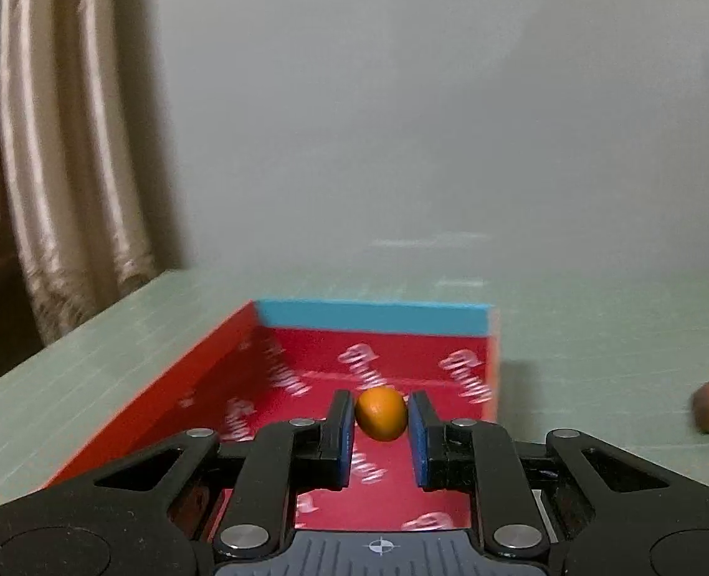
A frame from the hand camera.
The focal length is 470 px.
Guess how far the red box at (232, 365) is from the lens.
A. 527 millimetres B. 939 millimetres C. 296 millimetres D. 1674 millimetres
C.

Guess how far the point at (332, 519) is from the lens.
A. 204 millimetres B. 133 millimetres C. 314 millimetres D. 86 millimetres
A.

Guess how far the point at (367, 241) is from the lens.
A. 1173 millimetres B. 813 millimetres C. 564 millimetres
C.

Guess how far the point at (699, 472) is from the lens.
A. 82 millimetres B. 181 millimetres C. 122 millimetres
B.

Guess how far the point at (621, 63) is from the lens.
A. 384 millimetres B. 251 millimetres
A.

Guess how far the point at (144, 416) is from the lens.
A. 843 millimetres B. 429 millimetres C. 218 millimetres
C.

